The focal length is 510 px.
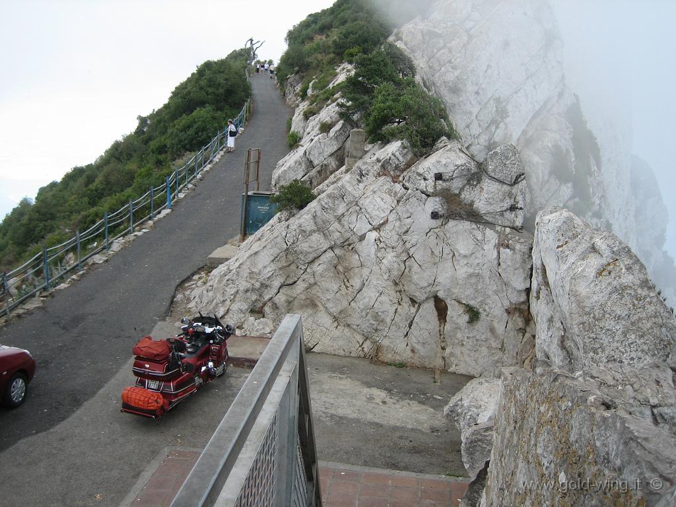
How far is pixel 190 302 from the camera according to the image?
11633 mm

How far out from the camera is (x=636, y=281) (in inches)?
222

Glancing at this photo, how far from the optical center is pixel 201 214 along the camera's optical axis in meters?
16.8

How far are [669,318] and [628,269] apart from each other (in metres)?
0.77

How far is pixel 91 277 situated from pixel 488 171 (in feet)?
31.7

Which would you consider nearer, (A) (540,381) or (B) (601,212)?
(A) (540,381)

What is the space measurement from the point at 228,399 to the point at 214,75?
26895mm

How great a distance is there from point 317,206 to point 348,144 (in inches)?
172

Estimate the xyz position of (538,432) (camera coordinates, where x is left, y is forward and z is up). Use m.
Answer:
(-1.28, 3.27, -1.14)

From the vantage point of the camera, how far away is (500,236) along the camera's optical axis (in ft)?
32.7

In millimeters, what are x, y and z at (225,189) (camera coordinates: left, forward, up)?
(4183, 19078, 2368)

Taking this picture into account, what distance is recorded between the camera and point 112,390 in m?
8.48

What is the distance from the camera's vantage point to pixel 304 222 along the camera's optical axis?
1095 centimetres

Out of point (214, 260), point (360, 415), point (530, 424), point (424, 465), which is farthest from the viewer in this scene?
point (214, 260)

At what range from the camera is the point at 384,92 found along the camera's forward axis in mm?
13500

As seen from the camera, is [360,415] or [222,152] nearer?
[360,415]

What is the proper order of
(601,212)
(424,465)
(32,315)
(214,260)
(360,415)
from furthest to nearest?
(601,212), (214,260), (32,315), (360,415), (424,465)

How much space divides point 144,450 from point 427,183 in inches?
272

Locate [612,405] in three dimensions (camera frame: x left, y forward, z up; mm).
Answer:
(-1531, 2857, -843)

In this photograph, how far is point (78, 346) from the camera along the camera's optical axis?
9789mm

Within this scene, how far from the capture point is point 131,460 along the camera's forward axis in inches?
265

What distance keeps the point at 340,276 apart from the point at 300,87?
22.8m

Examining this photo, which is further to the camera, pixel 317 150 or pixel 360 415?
pixel 317 150
